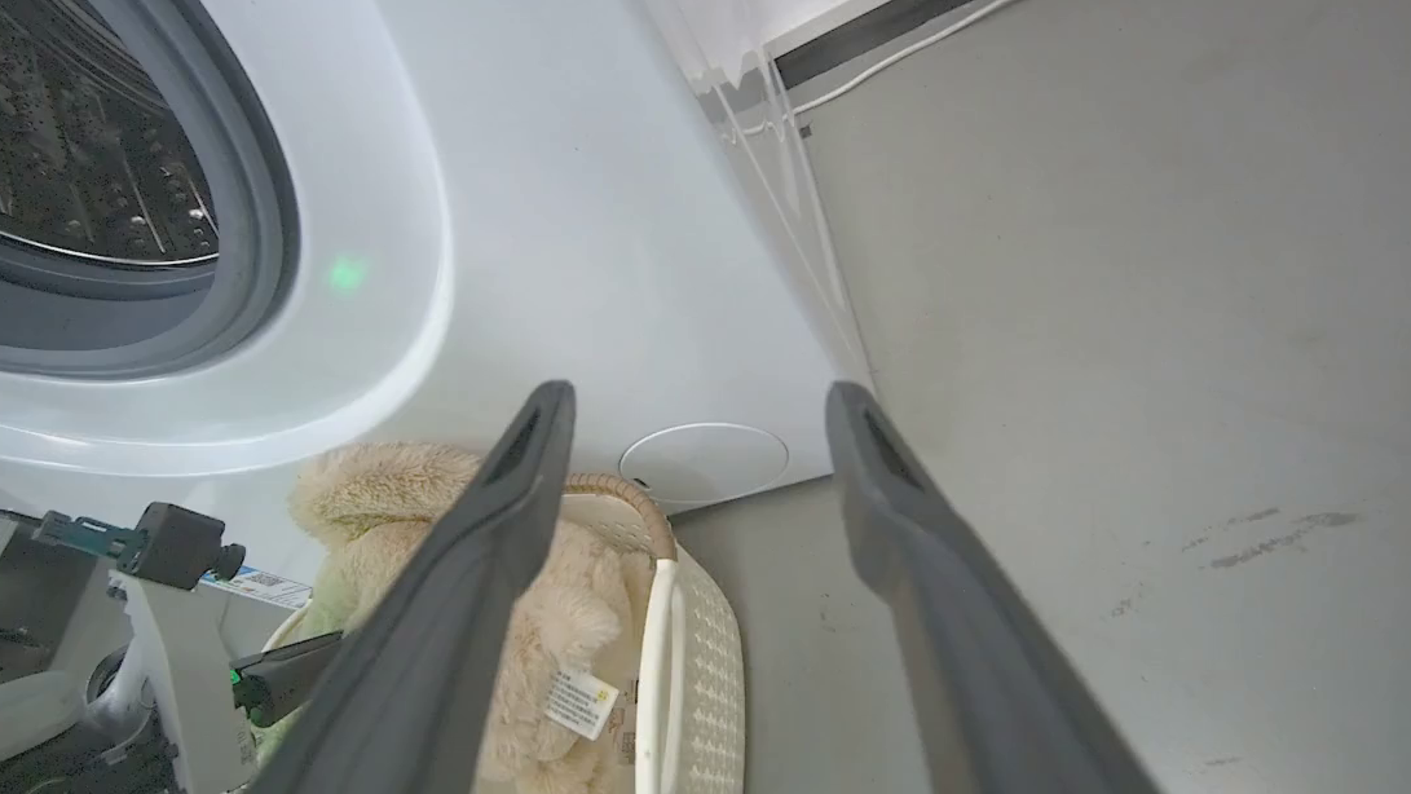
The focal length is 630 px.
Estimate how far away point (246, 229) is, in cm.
27.6
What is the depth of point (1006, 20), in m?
0.661
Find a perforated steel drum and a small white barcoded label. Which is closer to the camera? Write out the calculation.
Perforated steel drum: at (25, 97), depth ≈ 42.4 cm
Small white barcoded label: at (581, 697), depth ≈ 36.0 cm
Compare the depths: 36.0 < 42.4
Answer: small white barcoded label
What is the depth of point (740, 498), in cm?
50.0
